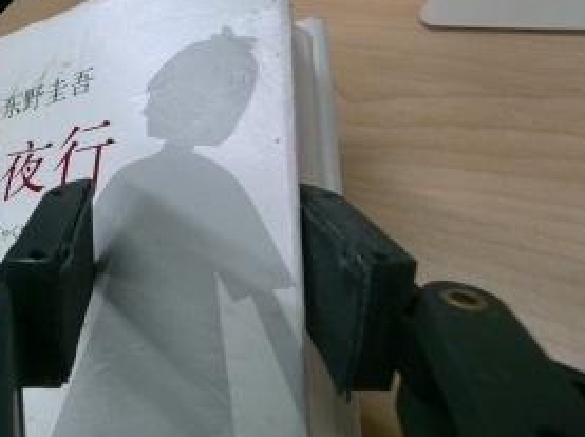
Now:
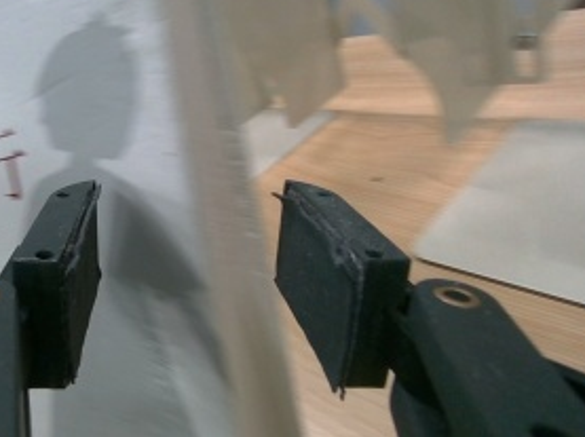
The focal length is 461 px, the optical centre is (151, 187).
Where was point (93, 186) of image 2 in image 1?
moved
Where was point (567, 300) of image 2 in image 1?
out of view
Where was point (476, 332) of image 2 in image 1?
on the gripper
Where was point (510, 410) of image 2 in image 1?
on the gripper
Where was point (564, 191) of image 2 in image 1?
out of view
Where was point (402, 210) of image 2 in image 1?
out of view
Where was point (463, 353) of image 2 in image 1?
on the gripper
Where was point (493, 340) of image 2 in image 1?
on the gripper
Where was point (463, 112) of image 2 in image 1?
out of view
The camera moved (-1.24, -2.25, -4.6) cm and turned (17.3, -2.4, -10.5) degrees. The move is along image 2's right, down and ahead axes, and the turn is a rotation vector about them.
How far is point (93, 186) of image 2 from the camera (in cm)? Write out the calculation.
In image 1: it moved, so can't triangulate
Estimated depth ≈ 10.8 cm
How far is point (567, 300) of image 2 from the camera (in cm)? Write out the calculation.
In image 1: out of view, so can't triangulate
Estimated depth ≈ 17.8 cm
